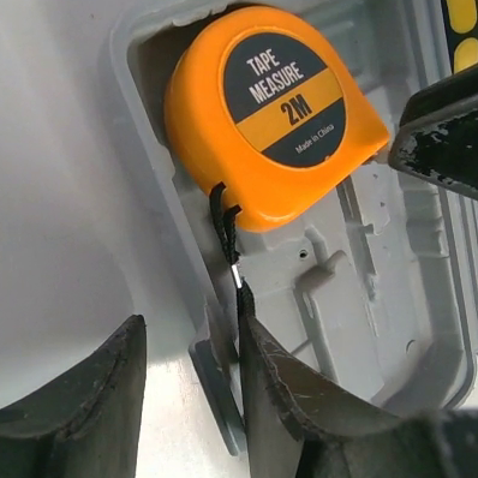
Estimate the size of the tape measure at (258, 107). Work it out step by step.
Physical span ≈ 5.6 cm
Opposite edges: (201, 33), (325, 193)
Span in pixels = √((325 - 201)² + (193 - 33)²) = 202 px
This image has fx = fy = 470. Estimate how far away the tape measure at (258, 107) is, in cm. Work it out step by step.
Distance from the camera = focal length · physical span / span in pixels = 470 · 5.6 / 202 = 13.0 cm
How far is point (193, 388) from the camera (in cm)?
17.0
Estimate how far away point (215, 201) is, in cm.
13.0
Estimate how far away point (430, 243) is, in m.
0.20
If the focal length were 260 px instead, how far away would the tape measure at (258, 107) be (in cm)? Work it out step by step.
Distance from the camera = focal length · physical span / span in pixels = 260 · 5.6 / 202 = 7.2 cm
